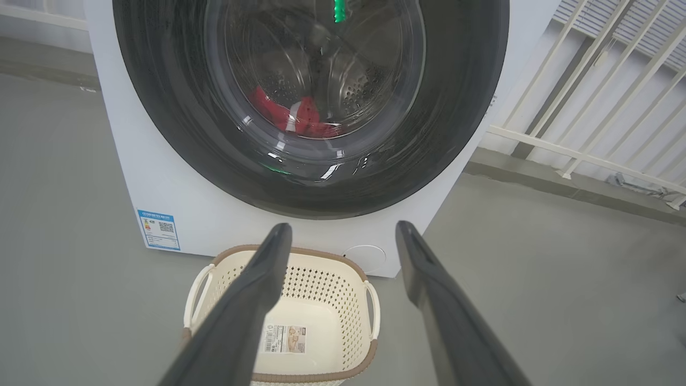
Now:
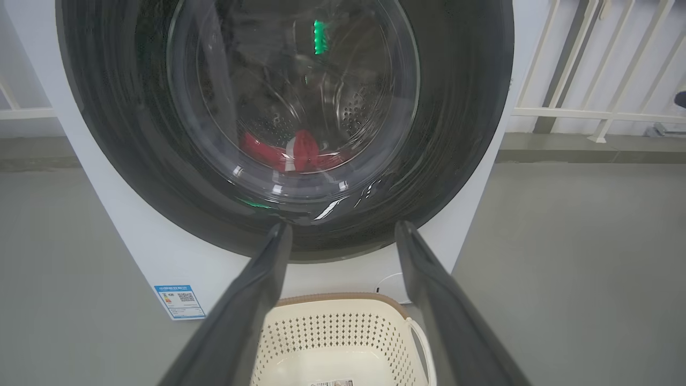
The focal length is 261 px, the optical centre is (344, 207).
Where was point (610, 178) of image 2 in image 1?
[564, 210]
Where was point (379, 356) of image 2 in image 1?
[333, 312]
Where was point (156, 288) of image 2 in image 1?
[139, 213]
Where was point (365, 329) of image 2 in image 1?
[326, 288]
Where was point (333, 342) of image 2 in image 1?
[295, 294]
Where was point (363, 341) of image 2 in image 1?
[322, 297]
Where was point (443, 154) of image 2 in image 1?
[426, 145]
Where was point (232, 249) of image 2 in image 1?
[225, 189]
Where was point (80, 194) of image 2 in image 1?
[60, 111]
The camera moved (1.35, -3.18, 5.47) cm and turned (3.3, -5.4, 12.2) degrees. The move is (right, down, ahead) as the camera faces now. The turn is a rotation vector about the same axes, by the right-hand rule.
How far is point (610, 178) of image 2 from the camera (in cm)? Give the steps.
In image 1: (564, 210)
Lens distortion: too large to triangulate
Estimated depth ≈ 121.7 cm
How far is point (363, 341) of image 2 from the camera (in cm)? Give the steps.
In image 1: (322, 297)
Lens distortion: small
Corrected for the turn = (322, 297) rotated by (-3.3, 5.4, -12.2) degrees = (368, 314)
Parallax in y = 314 - 341 = -27 px
Pixels from centre = 314 - 207 = 107 px
Depth = (focal length × move down - pixels from centre × move ahead) / parallax = (261 × (-3.18) - 107 × 5.47) / (-27) = (-829.98 - 585.29) / (-27) = -1415.27 / (-27) = 52.4 cm
